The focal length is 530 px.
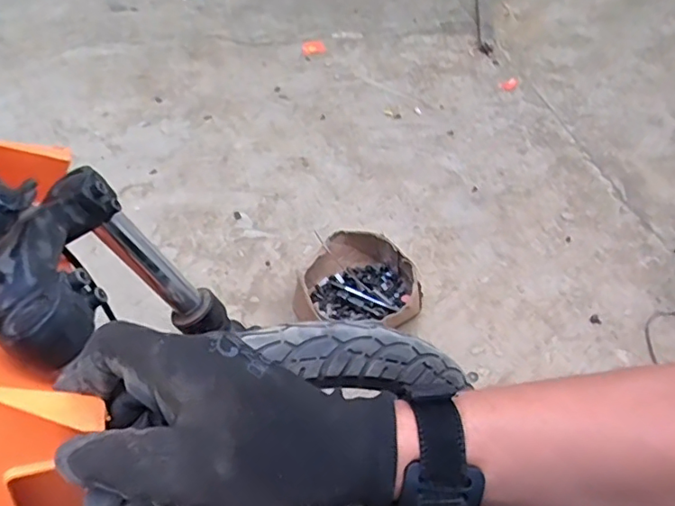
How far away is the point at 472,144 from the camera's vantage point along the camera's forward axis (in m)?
1.250

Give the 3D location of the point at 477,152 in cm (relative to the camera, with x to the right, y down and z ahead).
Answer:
(32.5, -23.4, 122.4)

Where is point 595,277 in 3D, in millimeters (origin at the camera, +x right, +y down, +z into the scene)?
(482, 46, 971)

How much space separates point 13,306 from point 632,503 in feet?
1.087

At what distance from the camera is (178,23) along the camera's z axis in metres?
1.543

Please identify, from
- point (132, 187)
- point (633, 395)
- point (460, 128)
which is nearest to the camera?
point (633, 395)

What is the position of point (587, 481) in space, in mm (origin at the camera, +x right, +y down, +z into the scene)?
(109, 99, 226)

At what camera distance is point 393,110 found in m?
1.301

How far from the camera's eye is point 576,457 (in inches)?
8.80

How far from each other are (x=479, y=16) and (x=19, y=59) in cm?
129.8

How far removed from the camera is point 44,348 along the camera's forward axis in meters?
0.296

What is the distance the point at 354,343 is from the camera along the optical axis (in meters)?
0.451

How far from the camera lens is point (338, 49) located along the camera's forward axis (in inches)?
58.68

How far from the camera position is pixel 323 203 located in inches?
43.23

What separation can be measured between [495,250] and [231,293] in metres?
0.502

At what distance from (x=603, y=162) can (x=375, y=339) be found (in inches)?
39.05

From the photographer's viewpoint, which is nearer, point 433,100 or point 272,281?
point 272,281

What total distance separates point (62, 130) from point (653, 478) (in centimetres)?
131.9

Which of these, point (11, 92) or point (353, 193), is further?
point (11, 92)

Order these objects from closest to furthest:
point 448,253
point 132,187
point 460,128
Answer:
point 448,253
point 132,187
point 460,128

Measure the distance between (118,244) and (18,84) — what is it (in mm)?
1148

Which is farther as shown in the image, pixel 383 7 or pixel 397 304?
pixel 383 7

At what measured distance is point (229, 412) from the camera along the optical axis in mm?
221
